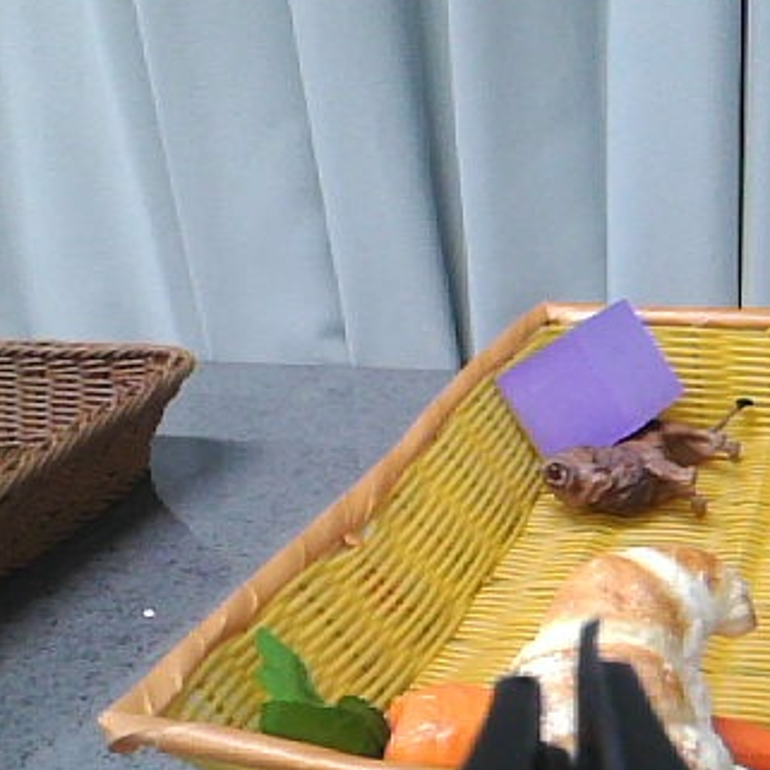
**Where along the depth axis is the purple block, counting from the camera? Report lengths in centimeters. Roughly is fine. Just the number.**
57

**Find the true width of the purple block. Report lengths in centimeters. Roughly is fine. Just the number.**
8

